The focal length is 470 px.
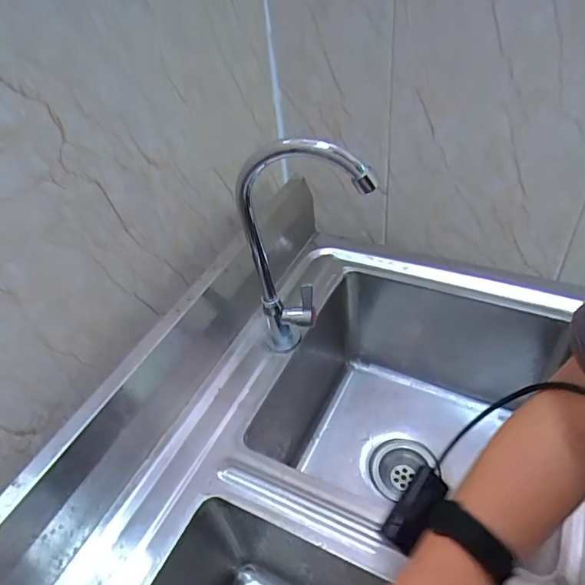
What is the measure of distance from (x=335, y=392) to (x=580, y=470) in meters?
0.579

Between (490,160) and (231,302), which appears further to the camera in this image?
(490,160)

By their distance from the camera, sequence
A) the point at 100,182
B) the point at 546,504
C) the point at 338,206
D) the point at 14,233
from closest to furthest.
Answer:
the point at 546,504
the point at 14,233
the point at 100,182
the point at 338,206

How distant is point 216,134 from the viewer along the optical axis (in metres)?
0.829

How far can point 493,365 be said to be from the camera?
0.799m

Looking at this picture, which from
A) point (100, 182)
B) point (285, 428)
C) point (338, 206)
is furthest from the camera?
point (338, 206)

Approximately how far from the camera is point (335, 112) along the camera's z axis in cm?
107.7

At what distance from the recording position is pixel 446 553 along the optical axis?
1.077ft

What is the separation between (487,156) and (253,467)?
0.633 meters

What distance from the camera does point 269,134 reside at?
98.8 centimetres

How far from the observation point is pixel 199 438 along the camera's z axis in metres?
0.586

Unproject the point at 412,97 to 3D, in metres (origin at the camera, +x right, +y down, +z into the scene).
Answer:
(0.201, -0.327, 0.783)

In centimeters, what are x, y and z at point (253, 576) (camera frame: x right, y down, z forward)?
(-5.5, 40.6, 66.9)

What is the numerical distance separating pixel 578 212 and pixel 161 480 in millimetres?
707

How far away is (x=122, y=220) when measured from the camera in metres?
0.592

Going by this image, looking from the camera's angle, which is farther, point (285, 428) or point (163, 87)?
point (285, 428)

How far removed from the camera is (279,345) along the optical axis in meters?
0.676

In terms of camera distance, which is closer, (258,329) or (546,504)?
(546,504)

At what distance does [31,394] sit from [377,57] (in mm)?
887

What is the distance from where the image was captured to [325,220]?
1054mm

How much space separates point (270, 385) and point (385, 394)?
1.111 ft

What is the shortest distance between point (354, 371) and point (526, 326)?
1.082 ft

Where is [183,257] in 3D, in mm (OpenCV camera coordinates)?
(-167, -53, 715)
